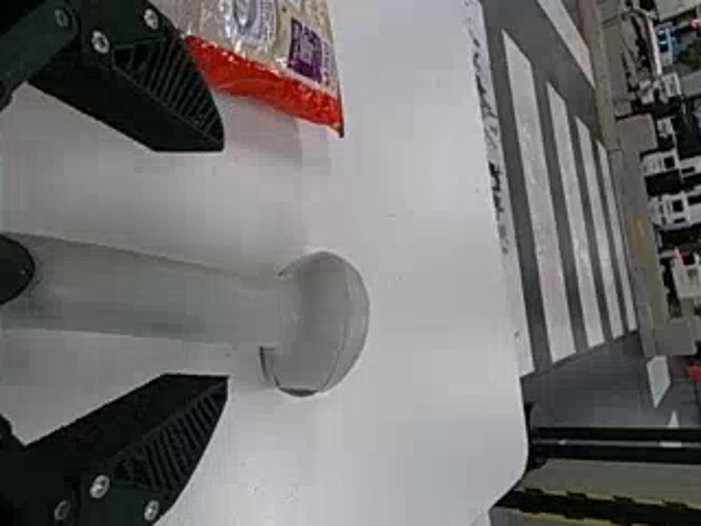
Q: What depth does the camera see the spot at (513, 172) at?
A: About 2874 millimeters
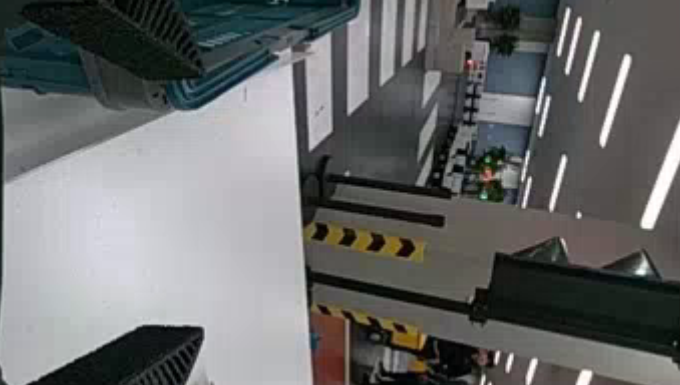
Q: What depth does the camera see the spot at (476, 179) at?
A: About 10966 millimeters
